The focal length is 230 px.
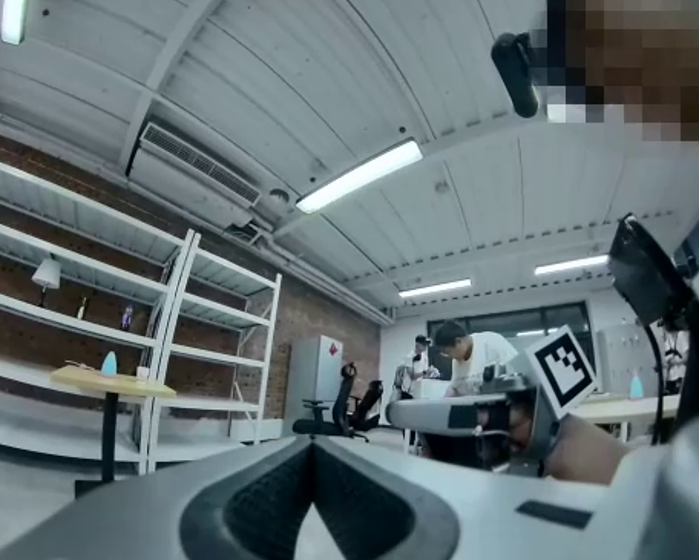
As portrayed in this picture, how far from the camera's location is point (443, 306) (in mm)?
5121

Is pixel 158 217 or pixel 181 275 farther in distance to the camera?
pixel 158 217

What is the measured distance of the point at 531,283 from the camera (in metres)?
4.038

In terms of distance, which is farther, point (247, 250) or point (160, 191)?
point (247, 250)

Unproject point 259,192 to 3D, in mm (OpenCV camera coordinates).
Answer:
(-901, -936, 2277)

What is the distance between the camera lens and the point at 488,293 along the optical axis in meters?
4.686

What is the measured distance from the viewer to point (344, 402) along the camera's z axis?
7.237 ft

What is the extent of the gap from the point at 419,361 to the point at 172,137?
3845 millimetres

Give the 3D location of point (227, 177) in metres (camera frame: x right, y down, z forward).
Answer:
(-1.140, -1.043, 2.027)

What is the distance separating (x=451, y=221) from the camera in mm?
2900

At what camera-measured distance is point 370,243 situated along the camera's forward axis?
3.394m

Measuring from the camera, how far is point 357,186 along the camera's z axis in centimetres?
200.2

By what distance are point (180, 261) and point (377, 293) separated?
3.933 meters

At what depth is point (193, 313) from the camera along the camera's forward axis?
2002 millimetres

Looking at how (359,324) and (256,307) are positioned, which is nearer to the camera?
(256,307)

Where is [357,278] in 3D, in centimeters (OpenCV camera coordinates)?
(15.9, -3.2, 435.9)

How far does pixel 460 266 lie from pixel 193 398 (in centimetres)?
377.7

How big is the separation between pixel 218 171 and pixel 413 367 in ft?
11.065

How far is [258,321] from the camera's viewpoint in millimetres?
2060

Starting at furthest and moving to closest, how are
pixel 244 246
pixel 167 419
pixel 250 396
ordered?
pixel 244 246 > pixel 250 396 > pixel 167 419

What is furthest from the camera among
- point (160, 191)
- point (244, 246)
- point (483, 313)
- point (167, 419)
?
point (483, 313)

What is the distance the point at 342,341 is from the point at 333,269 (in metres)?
1.363

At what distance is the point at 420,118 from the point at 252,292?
239.9 centimetres
